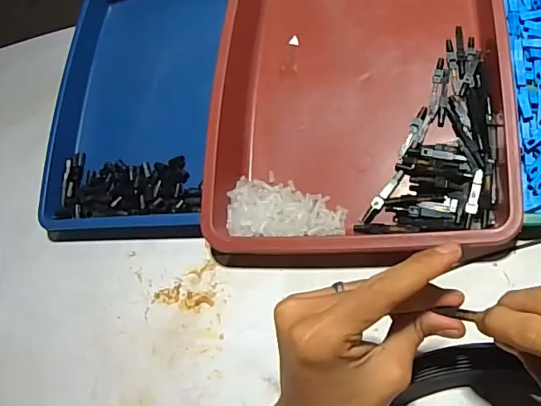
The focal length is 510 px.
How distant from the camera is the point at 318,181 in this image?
46.3 cm

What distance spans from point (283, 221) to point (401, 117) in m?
0.142

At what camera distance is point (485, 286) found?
37.5 cm

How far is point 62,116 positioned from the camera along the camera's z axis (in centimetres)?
56.5

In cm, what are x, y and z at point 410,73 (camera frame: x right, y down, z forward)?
(12.9, -12.4, 46.1)

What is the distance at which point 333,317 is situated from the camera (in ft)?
0.775

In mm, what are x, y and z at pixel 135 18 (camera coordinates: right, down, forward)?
(-180, -222, 597)

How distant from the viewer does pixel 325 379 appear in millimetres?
245

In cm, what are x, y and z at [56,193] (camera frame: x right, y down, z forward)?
(-24.7, -1.1, 54.7)

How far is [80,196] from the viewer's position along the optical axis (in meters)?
0.542

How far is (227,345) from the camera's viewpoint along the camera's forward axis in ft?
1.351

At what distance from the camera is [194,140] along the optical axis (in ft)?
1.710

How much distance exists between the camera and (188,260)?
475 millimetres
